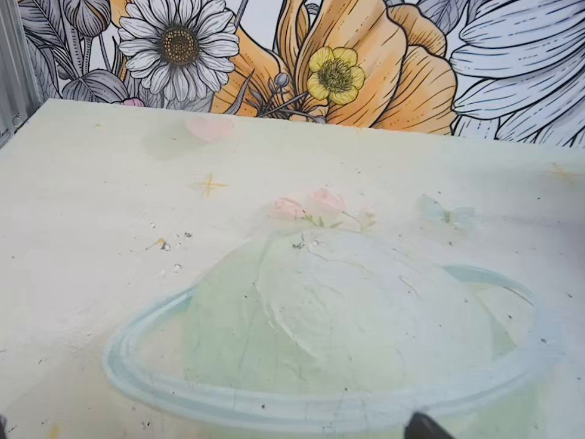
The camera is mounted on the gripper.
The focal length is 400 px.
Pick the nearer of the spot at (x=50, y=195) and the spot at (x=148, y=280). the spot at (x=148, y=280)
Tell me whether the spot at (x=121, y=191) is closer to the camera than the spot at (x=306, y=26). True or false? true
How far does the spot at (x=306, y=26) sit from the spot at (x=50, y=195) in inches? 11.4 inches
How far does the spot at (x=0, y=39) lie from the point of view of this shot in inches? 14.6 inches
